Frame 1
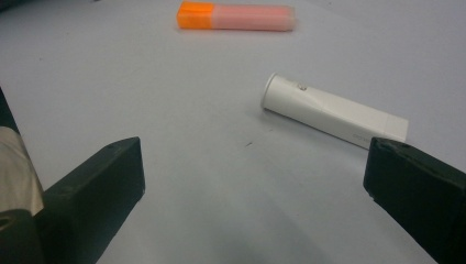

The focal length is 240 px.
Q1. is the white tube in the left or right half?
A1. right

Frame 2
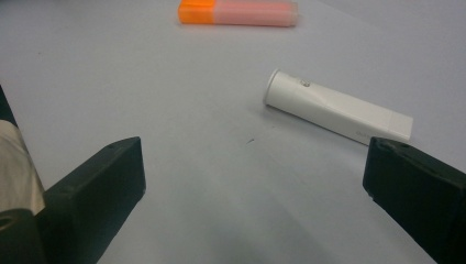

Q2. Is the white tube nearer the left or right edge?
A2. right

